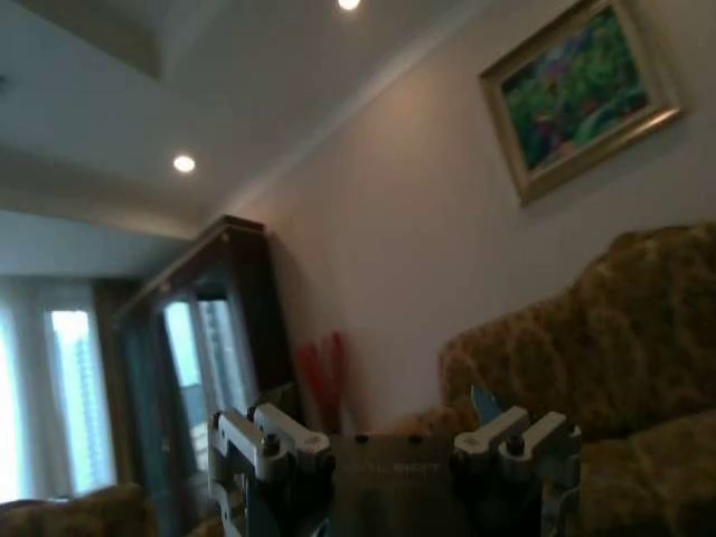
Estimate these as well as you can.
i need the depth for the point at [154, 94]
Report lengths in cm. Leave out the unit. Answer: 213
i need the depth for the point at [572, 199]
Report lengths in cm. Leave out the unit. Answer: 197
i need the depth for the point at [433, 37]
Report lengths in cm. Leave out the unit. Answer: 235
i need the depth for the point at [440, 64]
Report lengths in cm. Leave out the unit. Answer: 234
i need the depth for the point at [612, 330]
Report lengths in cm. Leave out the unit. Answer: 162
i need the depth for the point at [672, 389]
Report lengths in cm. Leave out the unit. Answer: 146
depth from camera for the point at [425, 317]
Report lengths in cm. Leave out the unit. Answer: 232
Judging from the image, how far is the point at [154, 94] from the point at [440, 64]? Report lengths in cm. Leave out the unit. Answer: 175
